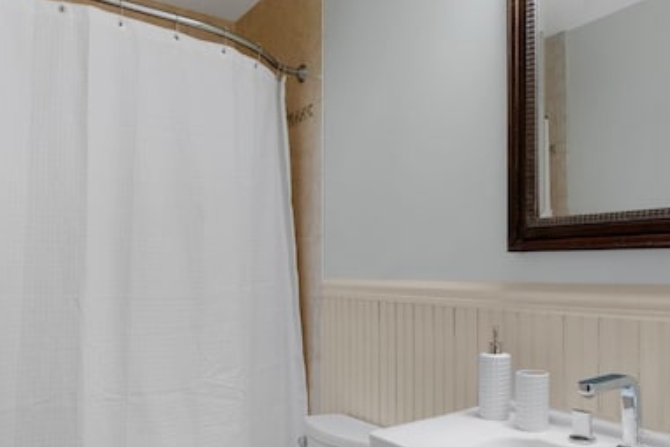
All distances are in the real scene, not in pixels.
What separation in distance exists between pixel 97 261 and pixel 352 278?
0.74 metres

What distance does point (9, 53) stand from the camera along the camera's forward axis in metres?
1.53

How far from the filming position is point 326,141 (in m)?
2.01

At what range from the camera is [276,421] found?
1892 millimetres

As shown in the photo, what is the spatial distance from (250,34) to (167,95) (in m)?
0.98

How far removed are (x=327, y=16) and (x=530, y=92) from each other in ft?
3.28

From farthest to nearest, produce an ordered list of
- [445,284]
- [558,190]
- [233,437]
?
[233,437] > [445,284] > [558,190]

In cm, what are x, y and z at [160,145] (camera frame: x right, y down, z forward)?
(-50, -22, 172)

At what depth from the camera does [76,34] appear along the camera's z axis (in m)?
1.63

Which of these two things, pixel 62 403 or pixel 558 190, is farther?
pixel 62 403

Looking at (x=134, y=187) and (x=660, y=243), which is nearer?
(x=660, y=243)

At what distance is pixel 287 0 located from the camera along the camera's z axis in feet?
7.57

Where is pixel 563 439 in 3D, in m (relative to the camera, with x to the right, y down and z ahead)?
(0.44, 0.41, 1.01)

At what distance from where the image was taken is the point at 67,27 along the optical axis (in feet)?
5.31

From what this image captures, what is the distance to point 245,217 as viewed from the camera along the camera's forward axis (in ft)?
6.08

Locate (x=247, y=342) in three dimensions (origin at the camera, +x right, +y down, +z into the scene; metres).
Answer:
(-0.28, 0.38, 1.81)

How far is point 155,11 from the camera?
1.78 metres

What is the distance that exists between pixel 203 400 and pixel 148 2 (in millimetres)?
1774

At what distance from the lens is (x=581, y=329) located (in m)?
1.11

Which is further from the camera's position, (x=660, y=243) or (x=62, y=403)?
(x=62, y=403)

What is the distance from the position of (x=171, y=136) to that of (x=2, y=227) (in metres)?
0.51

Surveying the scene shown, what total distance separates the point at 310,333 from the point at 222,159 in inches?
26.8

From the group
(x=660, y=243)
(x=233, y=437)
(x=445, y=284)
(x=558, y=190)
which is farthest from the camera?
(x=233, y=437)
